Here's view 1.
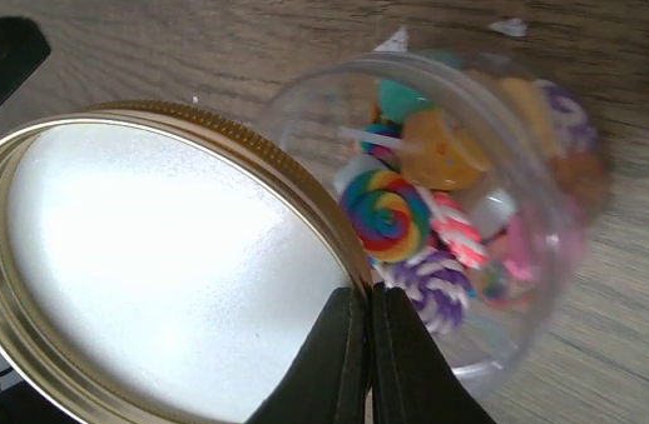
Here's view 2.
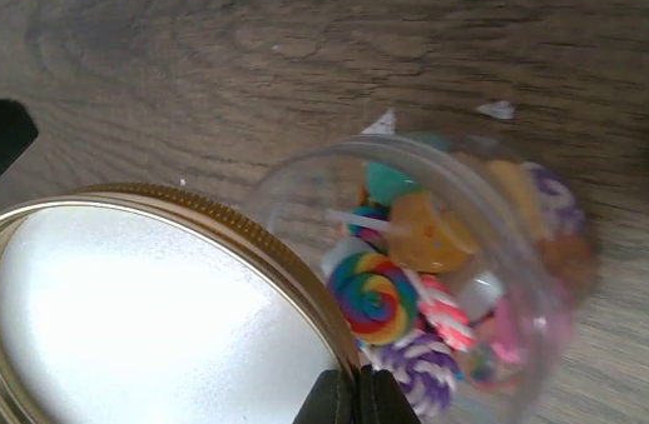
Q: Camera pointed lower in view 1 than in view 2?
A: yes
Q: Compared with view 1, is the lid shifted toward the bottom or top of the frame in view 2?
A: bottom
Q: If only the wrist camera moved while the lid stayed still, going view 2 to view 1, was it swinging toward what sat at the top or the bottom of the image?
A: the bottom
